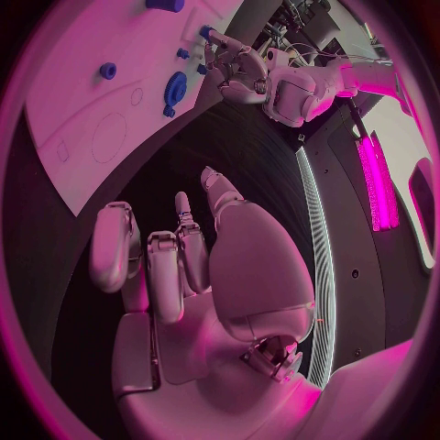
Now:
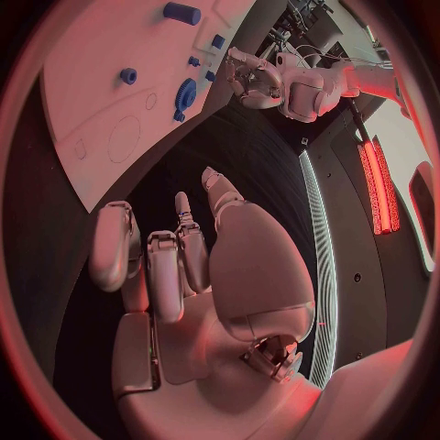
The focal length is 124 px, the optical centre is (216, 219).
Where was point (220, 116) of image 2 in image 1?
[216, 113]
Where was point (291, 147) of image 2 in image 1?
[287, 143]
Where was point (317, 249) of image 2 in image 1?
[314, 245]
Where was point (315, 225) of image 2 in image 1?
[313, 221]
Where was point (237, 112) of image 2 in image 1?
[233, 109]
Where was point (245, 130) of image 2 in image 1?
[241, 127]
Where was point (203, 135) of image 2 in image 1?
[199, 132]
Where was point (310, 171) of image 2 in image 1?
[307, 169]
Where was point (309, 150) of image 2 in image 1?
[306, 147]
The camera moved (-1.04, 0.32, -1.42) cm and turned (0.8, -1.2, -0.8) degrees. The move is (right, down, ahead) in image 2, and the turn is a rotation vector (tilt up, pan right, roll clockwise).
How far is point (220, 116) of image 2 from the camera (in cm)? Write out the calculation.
Same point in image 1: (216, 113)
Lens distortion: too large to triangulate
Estimated depth ≈ 118.3 cm
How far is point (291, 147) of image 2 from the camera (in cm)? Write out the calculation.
Same point in image 1: (287, 143)
Lens distortion: too large to triangulate
Estimated depth ≈ 232.7 cm
